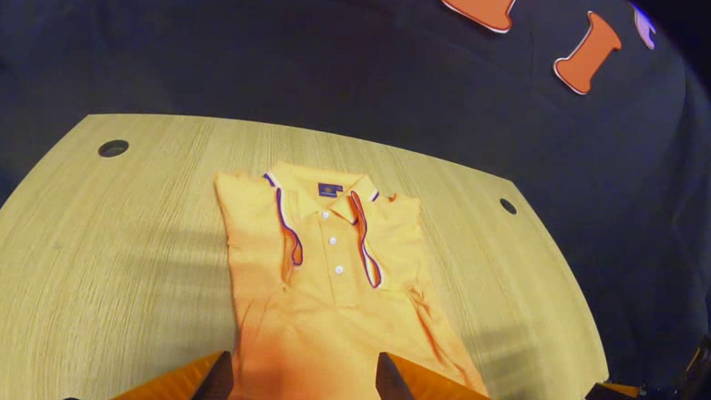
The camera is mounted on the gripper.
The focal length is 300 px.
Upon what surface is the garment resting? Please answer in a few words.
A light wooden tabletop
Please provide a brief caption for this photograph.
Orange polo shirt on a table
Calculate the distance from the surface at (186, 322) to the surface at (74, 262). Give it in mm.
Approx. 166mm
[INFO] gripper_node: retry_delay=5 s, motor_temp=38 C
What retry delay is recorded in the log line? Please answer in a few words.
5 s
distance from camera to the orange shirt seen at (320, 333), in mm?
Approx. 261mm
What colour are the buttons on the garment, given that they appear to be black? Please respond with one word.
White
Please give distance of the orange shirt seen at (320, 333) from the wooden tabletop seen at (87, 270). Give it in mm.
Approx. 274mm
